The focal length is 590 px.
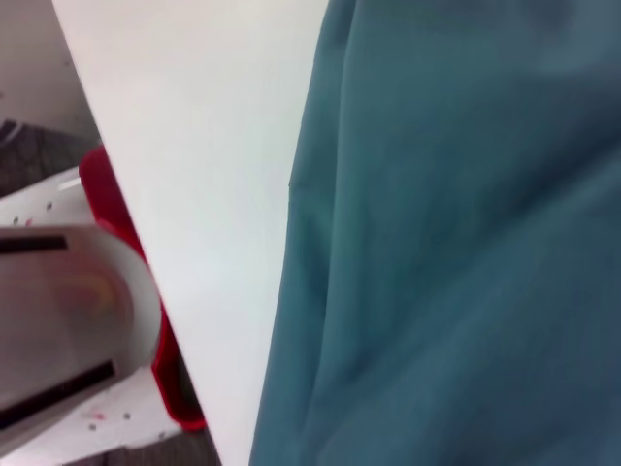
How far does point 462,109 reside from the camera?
0.20 metres

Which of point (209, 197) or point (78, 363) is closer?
point (209, 197)

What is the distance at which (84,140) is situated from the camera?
3.619 ft

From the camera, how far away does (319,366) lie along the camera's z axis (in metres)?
0.22

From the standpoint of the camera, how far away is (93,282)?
0.66 m

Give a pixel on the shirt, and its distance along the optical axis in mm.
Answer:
(456,234), 204 mm

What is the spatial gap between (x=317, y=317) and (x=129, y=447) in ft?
2.43

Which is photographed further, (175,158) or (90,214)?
(90,214)

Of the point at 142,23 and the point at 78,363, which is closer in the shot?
the point at 142,23

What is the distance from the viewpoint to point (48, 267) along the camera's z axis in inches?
23.84

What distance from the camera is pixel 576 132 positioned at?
19.1cm

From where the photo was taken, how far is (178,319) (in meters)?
0.26

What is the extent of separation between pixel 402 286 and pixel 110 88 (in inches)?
6.22

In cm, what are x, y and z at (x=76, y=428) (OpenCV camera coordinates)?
(-32.8, 26.4, 80.9)

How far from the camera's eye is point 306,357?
0.756 feet

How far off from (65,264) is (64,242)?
0.03 m

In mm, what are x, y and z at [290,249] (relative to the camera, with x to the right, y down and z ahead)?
(-11, 6, 237)

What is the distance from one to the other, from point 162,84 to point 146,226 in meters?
0.06
